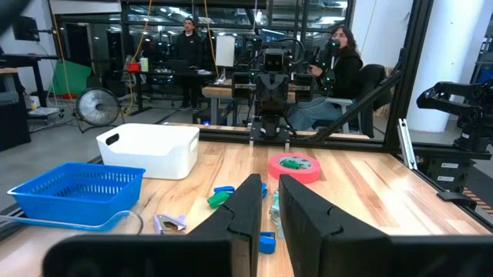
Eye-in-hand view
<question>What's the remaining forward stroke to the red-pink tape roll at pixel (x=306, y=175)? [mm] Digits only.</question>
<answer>378</answer>
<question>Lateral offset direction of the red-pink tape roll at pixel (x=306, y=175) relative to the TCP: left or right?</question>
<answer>right</answer>
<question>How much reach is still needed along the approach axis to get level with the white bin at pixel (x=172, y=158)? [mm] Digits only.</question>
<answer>364</answer>
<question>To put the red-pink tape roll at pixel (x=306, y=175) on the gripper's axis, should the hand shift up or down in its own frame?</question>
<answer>down</answer>
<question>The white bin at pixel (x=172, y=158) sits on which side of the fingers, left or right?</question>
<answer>left</answer>
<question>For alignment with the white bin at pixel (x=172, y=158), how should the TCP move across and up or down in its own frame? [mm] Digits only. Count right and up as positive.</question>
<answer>(-165, -149)</answer>
